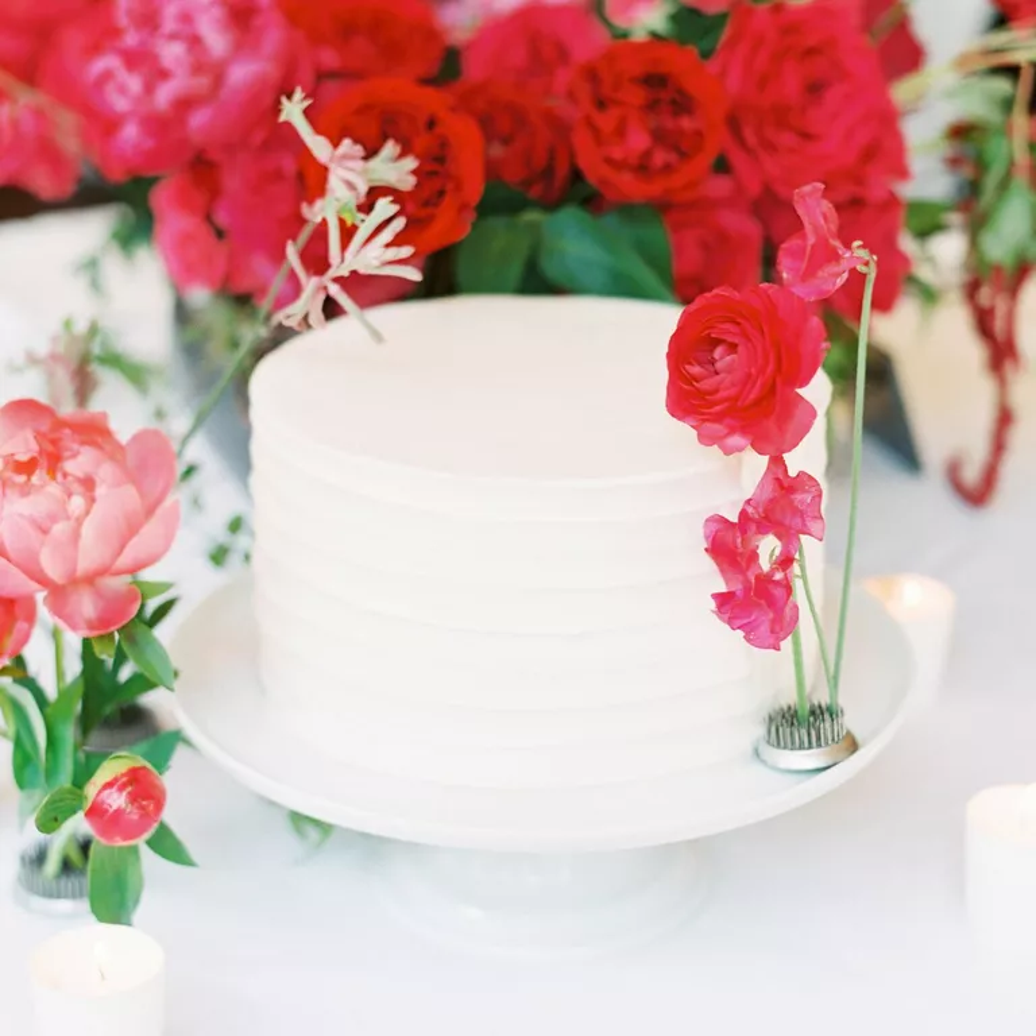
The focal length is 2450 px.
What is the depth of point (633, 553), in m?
0.800
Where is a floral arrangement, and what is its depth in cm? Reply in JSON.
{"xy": [772, 418], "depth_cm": 78.0}
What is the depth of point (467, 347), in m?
0.910
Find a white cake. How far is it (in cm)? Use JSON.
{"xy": [498, 548], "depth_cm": 79.7}
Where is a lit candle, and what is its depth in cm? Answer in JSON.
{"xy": [920, 625], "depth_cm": 101.4}
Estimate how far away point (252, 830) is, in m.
0.934
